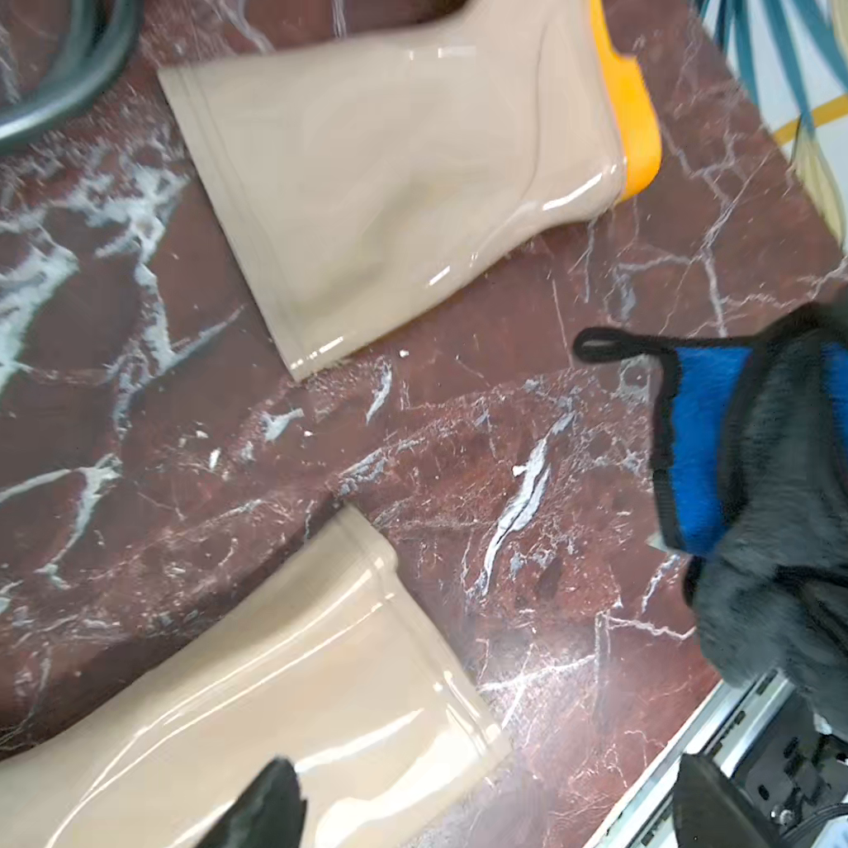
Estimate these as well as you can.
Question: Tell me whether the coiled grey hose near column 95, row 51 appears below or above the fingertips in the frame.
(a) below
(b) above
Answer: (b)

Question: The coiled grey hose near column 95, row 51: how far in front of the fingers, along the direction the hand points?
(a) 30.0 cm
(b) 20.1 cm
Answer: (a)

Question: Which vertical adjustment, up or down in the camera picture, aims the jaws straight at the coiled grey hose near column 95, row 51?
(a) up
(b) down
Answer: (a)

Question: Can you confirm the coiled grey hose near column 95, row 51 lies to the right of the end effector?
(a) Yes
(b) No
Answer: (b)

